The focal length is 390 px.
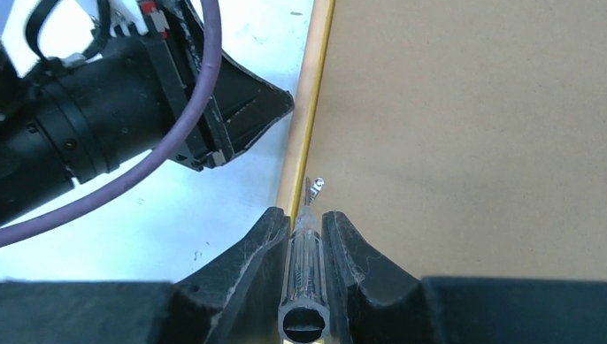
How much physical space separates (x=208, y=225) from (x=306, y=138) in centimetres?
11.9

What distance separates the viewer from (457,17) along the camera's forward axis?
0.991ft

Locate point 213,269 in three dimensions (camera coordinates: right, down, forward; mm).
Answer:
(-20, 22, 87)

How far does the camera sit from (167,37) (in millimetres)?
206

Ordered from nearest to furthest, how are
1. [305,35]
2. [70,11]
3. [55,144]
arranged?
[55,144] → [305,35] → [70,11]

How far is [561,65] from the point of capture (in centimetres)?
27.1

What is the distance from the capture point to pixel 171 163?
0.374 meters

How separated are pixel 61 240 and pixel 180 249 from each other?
0.494 ft

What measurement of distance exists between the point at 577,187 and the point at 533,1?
145 mm

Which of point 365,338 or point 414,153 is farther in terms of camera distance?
point 414,153

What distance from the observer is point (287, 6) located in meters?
0.358

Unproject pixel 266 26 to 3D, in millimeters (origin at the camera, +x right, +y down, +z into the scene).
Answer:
(-34, -137, 362)

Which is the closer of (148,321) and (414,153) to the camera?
(148,321)

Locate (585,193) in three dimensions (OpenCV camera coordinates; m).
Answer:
(0.192, 0.014, 0.253)

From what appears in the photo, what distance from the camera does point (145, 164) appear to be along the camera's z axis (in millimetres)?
171

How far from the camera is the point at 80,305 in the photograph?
3.2 cm

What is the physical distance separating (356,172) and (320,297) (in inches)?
8.65

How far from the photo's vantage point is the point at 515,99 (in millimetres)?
278

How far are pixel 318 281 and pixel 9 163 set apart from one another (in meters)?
0.152

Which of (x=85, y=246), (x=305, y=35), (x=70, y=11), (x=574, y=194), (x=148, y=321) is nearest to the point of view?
(x=148, y=321)

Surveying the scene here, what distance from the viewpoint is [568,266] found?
250 millimetres

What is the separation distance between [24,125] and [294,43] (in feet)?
0.753

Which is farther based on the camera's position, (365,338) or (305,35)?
(305,35)
